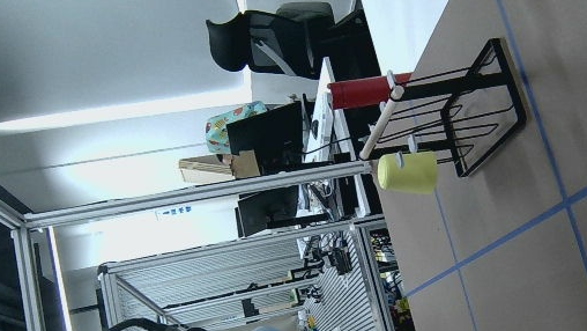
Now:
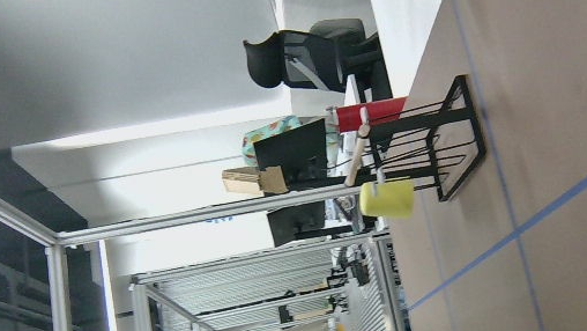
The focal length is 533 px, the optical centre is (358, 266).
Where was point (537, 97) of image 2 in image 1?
out of view
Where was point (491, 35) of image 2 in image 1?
out of view
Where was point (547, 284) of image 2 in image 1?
out of view
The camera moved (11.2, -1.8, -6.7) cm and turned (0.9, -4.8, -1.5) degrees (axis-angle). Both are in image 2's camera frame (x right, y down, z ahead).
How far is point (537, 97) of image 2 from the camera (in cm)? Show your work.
Same point in image 1: out of view, so can't triangulate
Depth ~ 61.4 cm
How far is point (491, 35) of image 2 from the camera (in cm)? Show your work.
Same point in image 1: out of view, so can't triangulate
Depth ~ 69.9 cm
